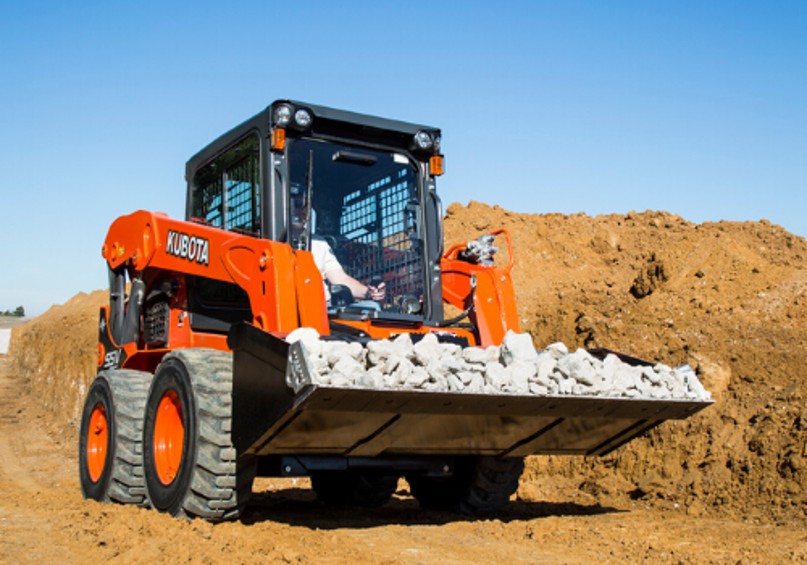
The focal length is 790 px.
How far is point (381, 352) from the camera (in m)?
4.340
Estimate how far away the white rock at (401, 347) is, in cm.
446.9
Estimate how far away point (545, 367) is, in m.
4.691
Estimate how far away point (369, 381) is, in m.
4.074
